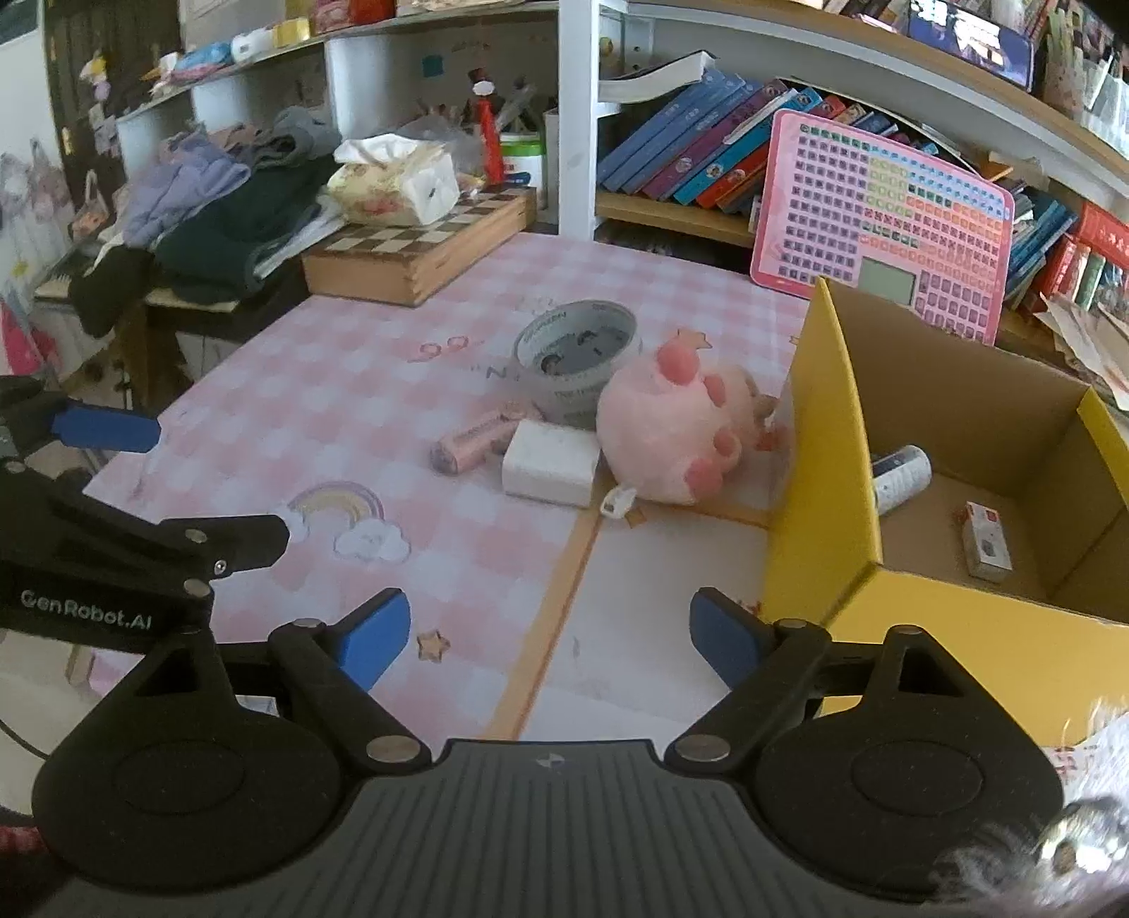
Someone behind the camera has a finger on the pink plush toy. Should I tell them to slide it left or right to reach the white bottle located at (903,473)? right
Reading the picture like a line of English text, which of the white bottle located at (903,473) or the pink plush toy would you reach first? the pink plush toy
